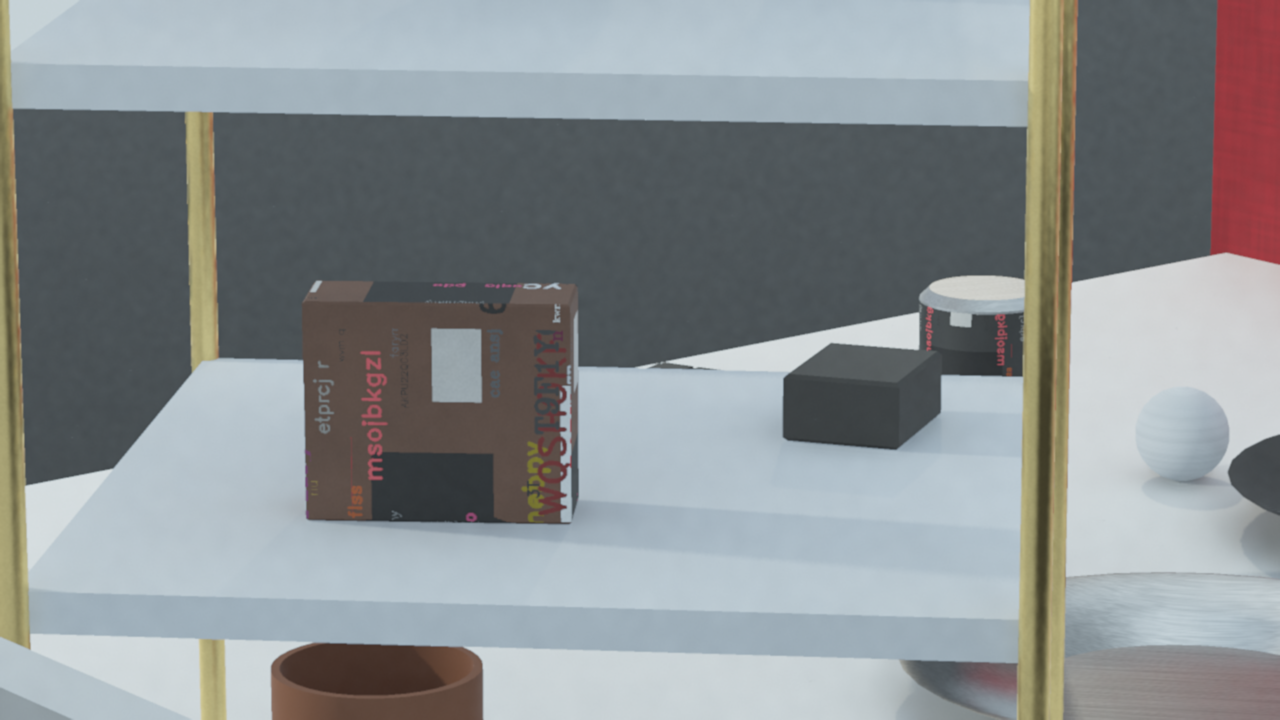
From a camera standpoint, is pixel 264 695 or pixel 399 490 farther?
pixel 264 695

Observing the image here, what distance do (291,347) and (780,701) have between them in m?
3.487

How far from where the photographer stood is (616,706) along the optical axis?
1.840m

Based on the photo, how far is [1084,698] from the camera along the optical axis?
1.835 meters

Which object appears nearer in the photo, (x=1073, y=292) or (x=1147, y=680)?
(x=1147, y=680)

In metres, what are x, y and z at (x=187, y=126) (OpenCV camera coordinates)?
(-0.157, -0.081, 1.654)

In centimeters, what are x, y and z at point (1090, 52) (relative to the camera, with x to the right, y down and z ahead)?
(67.6, -46.1, 713.5)

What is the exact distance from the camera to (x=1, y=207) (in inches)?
53.66

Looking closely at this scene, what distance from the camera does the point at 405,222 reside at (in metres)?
5.952

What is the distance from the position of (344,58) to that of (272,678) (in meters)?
0.254

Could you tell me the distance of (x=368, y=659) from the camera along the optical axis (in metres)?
1.571

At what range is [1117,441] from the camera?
2.232 meters

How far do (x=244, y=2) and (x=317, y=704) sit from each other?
0.226 m

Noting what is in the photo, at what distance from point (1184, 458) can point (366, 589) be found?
815 millimetres

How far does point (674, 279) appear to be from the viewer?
221.79 inches

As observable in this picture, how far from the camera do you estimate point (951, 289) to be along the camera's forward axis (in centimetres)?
194.1
